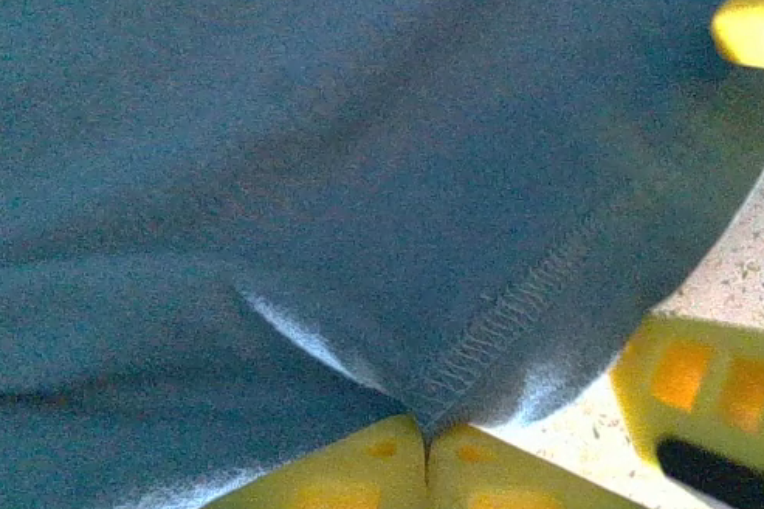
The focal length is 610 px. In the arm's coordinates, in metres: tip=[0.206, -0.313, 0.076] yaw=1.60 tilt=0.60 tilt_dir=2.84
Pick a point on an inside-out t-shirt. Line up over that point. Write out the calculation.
Inside-out t-shirt: at (312, 95)
Going straight down, the gripper lands at: (390, 409)
Offset right in the image ≈ -0.017 m
Offset up in the image ≈ 0.072 m
Image right, in the arm's axes = (cos(yaw), sin(yaw)) = (cos(1.60), sin(1.60)) = (-0.029, 1.000)
Image up, in the arm's axes = (-sin(yaw), cos(yaw)) = (-1.000, -0.029)
Move = offset right · image right + offset up · image up = -0.017 · (-0.029, 1.000) + 0.072 · (-1.000, -0.029) = (-0.072, -0.019) m
Target = tip + move = (0.206, -0.313) + (-0.072, -0.019) = (0.134, -0.332) m
Length of the move = √((-0.072)² + (-0.019)²) = 0.074 m
Lined up to begin with (within 0.02 m)? 0.074 ≥ 0.02, so no
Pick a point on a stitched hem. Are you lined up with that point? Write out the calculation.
Stitched hem: at (519, 304)
Going straight down, the gripper lands at: (390, 409)
Offset right in the image ≈ 0.029 m
Offset up in the image ≈ 0.022 m
Image right, in the arm's axes = (cos(yaw), sin(yaw)) = (cos(1.60), sin(1.60)) = (-0.029, 1.000)
Image up, in the arm's axes = (-sin(yaw), cos(yaw)) = (-1.000, -0.029)
Move = offset right · image right + offset up · image up = 0.029 · (-0.029, 1.000) + 0.022 · (-1.000, -0.029) = (-0.023, 0.028) m
Target = tip + move = (0.206, -0.313) + (-0.023, 0.028) = (0.183, -0.285) m
Length of the move = √((-0.023)² + 0.028²) = 0.036 m
Lined up (within 0.02 m)? 0.036 ≥ 0.02, so no
